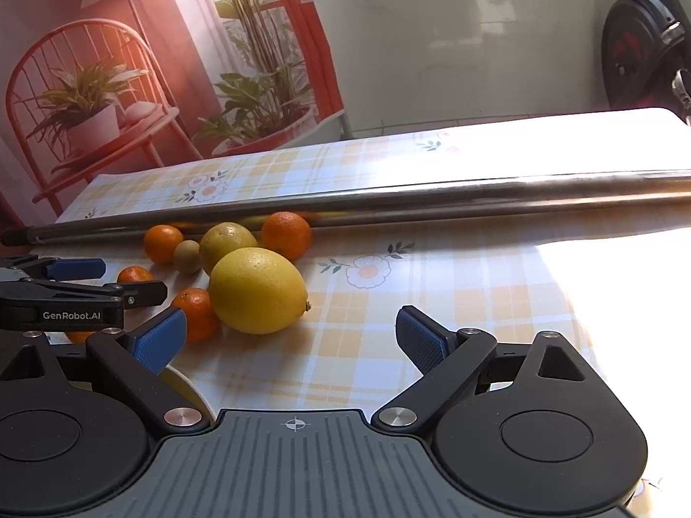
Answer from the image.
Does the yellow fruit at (257, 292) measure wider than 5 inches across?
Answer:
No.
What depth does the camera see the long metal tube at?
Answer:
8.7 inches.
Tell me the distance from the viewpoint to the yellow fruit at (257, 292).
Answer:
8.2 inches.
